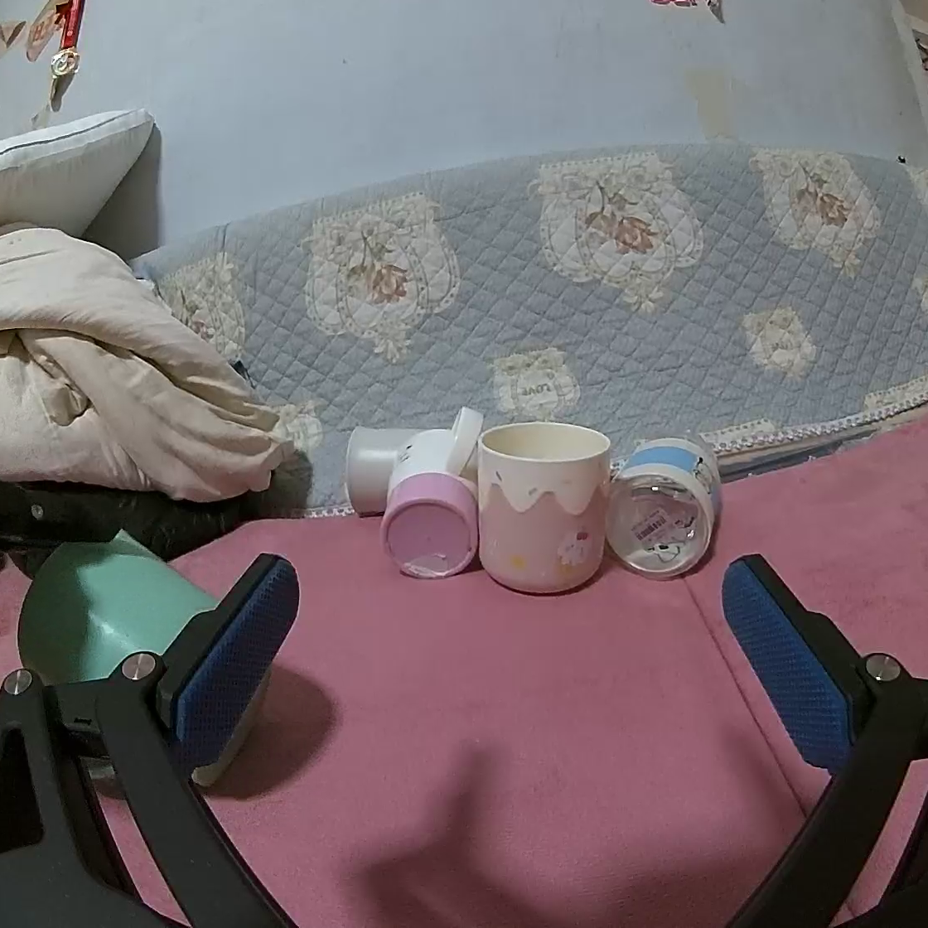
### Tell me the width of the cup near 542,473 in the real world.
7.6 centimetres

